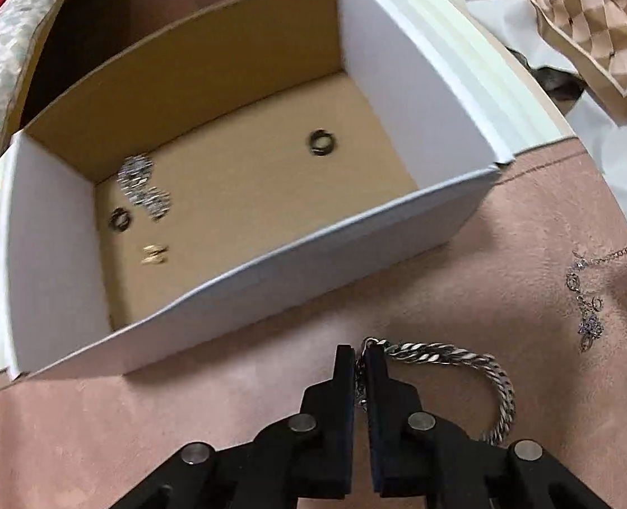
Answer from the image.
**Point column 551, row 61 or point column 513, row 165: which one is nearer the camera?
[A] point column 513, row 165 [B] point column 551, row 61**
A

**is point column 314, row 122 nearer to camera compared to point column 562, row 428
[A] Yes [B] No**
B

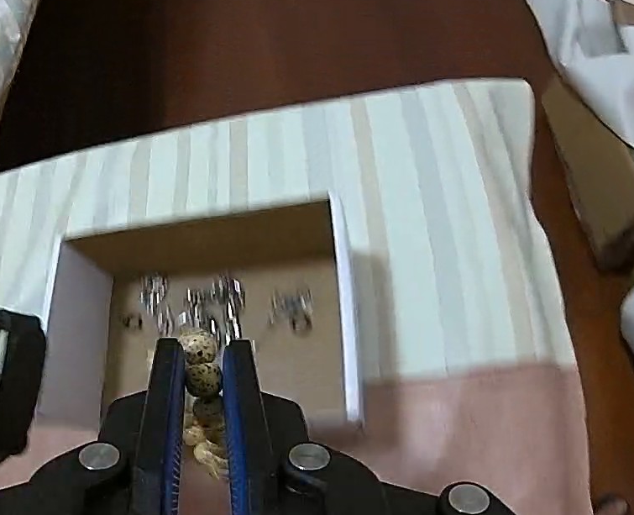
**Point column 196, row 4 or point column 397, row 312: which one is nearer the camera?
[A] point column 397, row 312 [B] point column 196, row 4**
A

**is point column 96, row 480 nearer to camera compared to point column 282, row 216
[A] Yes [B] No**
A

